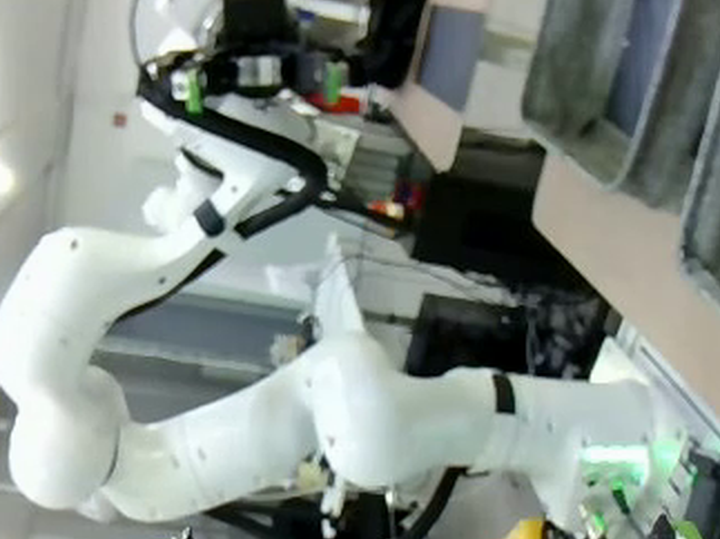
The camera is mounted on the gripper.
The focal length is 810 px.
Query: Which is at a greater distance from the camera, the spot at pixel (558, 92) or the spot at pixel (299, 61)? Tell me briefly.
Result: Looks like the spot at pixel (558, 92).
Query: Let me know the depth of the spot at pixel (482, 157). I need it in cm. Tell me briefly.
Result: About 221.1 centimeters.
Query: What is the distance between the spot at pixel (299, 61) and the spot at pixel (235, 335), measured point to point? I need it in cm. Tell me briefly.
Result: Close to 489.9 centimeters.
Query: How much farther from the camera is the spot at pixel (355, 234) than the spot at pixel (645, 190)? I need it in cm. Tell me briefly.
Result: 236.6 centimeters more distance.
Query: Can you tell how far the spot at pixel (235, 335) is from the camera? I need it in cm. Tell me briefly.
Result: About 542.4 centimeters from the camera.
